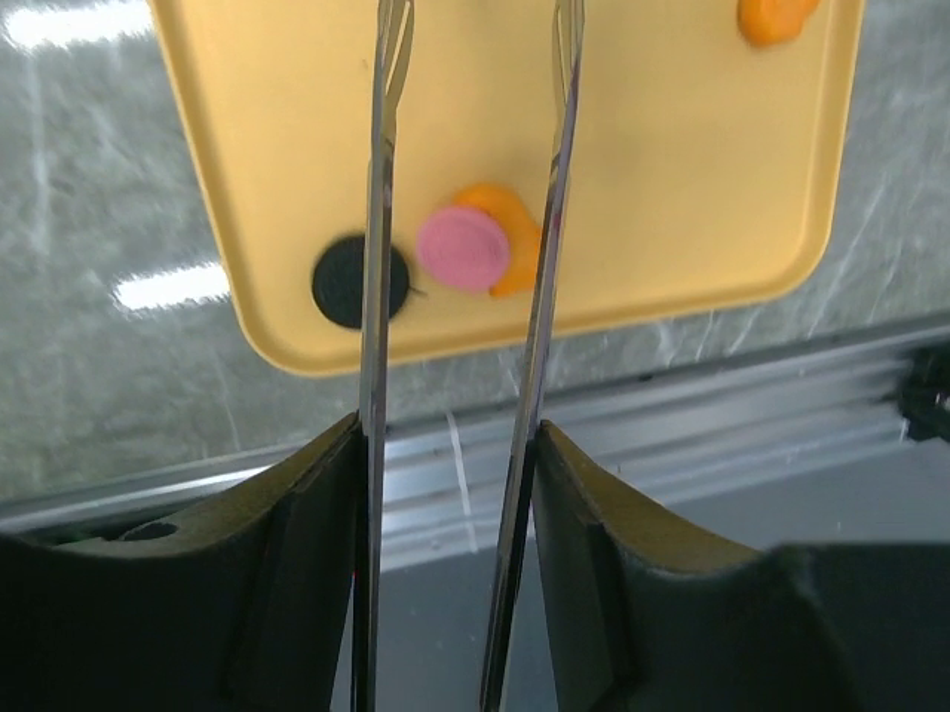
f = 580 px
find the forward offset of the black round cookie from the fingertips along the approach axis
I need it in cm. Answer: The black round cookie is 11.8 cm ahead.
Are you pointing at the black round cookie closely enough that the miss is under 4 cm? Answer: no
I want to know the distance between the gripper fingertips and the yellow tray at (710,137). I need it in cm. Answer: I estimate 22.6 cm.
